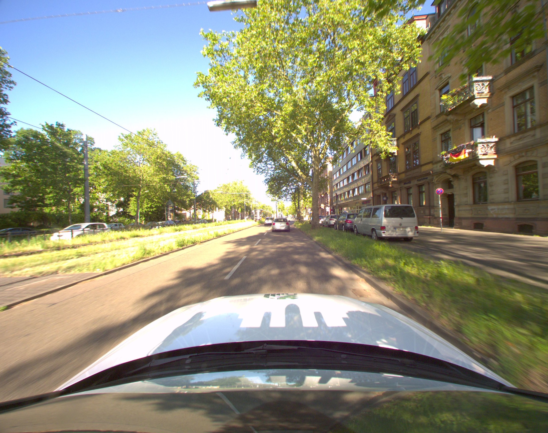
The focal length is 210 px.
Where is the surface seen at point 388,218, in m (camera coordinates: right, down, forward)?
(5.17, 0.15, 9.59)

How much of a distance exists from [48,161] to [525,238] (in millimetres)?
38639

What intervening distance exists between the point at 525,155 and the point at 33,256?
942 inches

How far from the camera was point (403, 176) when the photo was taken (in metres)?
21.9

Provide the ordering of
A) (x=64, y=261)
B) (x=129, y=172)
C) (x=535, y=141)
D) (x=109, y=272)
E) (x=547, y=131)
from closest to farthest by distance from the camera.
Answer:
(x=547, y=131)
(x=109, y=272)
(x=64, y=261)
(x=535, y=141)
(x=129, y=172)

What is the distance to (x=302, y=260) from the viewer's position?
7.09 meters

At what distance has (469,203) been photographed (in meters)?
14.2

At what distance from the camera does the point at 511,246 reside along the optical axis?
7.88 m

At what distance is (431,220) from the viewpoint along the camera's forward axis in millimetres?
17931

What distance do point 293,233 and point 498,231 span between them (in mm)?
13185

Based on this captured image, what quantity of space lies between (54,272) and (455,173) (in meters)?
22.0

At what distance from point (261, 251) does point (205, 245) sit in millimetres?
3922

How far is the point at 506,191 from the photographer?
463 inches

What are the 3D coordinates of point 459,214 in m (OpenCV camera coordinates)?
(13.31, -0.06, 15.02)

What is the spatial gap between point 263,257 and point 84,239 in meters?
12.3

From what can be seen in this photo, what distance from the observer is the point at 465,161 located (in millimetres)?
13036

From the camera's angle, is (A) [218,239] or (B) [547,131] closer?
(B) [547,131]

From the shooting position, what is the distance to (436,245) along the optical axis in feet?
28.0

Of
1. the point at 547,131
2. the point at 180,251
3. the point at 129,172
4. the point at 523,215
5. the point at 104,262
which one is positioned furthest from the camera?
the point at 129,172

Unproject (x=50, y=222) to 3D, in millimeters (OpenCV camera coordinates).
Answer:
(-38132, 1184, 34324)

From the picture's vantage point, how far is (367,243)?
827cm

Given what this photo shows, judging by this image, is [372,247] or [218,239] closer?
[372,247]

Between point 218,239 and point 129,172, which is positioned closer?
point 218,239
